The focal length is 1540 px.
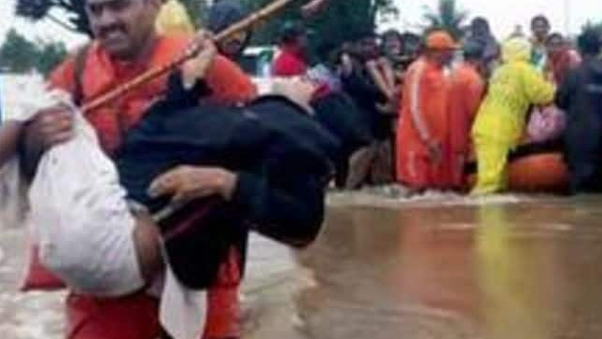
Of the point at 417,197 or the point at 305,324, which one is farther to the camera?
the point at 417,197

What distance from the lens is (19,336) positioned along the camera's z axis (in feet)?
24.3

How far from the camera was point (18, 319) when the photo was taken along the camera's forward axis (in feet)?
25.9

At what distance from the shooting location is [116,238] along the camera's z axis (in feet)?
12.6

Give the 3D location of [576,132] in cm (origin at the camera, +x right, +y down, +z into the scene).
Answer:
(224, -30, 1243)

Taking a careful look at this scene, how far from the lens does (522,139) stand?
12916 mm

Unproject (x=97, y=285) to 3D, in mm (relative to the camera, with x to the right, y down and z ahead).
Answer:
(-510, 290, 3898)

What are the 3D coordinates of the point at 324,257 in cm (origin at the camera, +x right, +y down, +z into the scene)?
(14, 54, 950)

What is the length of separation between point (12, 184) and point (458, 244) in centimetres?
607

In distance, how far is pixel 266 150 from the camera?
406 cm

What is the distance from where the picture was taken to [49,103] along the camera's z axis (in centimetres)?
403

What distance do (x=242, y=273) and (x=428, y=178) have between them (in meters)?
9.25

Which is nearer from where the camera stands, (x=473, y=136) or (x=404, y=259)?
(x=404, y=259)

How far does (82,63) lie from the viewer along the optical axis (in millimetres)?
4284

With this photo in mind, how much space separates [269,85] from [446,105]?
900cm

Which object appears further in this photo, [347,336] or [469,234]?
[469,234]

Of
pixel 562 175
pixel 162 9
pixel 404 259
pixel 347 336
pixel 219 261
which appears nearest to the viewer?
pixel 219 261

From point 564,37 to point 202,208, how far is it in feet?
34.4

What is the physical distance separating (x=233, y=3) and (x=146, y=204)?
105 centimetres

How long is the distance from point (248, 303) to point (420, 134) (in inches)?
221

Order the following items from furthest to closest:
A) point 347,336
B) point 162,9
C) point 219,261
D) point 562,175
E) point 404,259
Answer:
point 562,175
point 404,259
point 347,336
point 162,9
point 219,261

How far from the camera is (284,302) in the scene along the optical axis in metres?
7.87

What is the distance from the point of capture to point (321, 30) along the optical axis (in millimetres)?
30683
